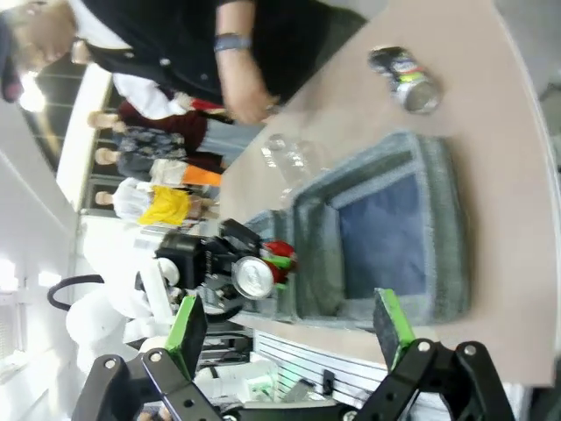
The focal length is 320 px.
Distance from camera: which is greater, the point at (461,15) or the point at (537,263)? the point at (461,15)
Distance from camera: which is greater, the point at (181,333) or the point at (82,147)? the point at (82,147)
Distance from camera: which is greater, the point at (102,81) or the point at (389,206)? the point at (102,81)
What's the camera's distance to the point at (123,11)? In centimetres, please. 49.4 cm
